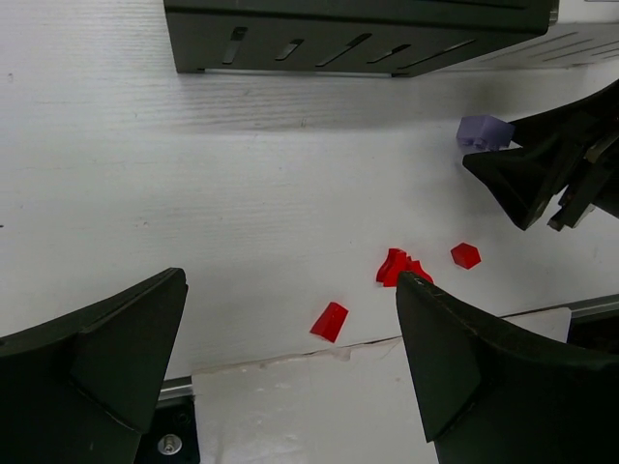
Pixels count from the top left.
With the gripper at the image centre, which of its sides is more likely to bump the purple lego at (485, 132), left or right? Right
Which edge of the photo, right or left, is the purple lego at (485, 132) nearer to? Right
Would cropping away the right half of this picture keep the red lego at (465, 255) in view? No
